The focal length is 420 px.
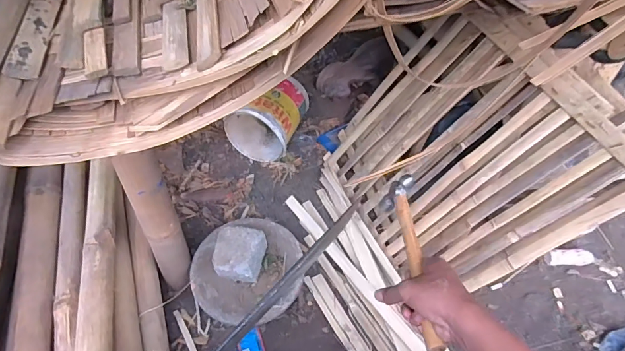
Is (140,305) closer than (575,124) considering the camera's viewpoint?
No

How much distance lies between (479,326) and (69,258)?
0.766m

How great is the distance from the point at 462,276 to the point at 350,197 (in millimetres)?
314

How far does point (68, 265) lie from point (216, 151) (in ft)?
1.670

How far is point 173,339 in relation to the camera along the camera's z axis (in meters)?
0.863

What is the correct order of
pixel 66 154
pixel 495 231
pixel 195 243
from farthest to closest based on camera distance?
pixel 195 243 → pixel 495 231 → pixel 66 154

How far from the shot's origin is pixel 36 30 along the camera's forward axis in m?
0.414

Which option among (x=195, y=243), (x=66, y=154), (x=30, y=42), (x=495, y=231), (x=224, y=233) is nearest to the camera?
(x=66, y=154)

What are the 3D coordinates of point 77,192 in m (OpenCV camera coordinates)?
(-0.537, 0.038, 0.902)

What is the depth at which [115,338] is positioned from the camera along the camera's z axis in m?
0.748

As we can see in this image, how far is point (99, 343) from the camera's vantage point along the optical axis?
0.677m

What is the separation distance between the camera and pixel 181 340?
865 millimetres

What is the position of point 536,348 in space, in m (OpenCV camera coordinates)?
(0.436, 0.342, 0.860)

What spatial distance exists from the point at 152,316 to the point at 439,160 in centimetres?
67.7

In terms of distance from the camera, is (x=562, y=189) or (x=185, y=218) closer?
(x=562, y=189)

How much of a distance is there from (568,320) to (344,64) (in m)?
0.833

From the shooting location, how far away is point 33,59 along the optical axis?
1.246 ft

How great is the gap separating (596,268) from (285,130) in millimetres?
766

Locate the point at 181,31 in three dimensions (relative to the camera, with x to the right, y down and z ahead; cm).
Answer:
(-12.5, -13.6, 38.3)

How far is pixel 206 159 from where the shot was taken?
1166 mm

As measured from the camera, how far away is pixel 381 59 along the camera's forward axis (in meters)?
1.281

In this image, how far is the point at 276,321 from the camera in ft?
2.911

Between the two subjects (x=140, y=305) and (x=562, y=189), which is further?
(x=140, y=305)
